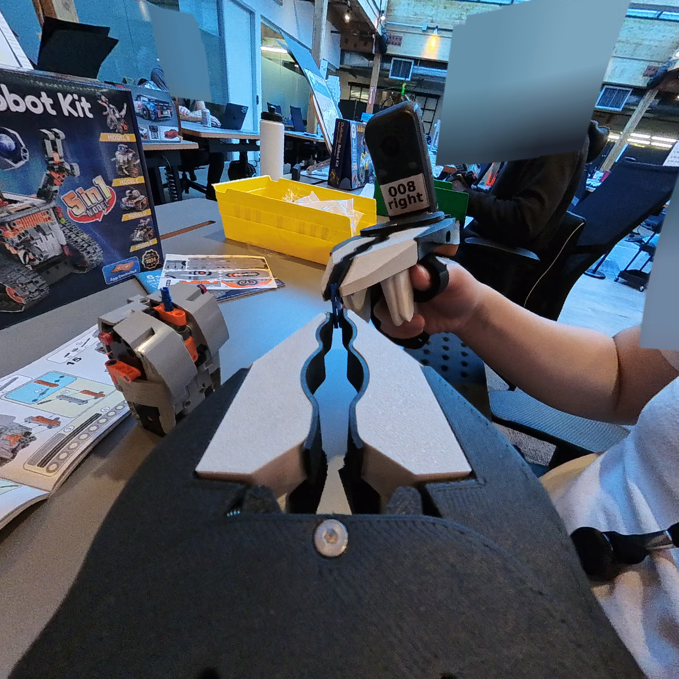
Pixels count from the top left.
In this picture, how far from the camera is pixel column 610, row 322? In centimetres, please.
230 cm
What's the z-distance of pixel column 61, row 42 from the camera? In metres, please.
1.17 m
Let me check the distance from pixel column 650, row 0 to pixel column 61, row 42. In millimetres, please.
6550 mm
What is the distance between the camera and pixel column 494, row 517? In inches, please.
2 in
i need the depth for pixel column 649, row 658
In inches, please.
6 in
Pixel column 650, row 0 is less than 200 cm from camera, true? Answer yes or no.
no
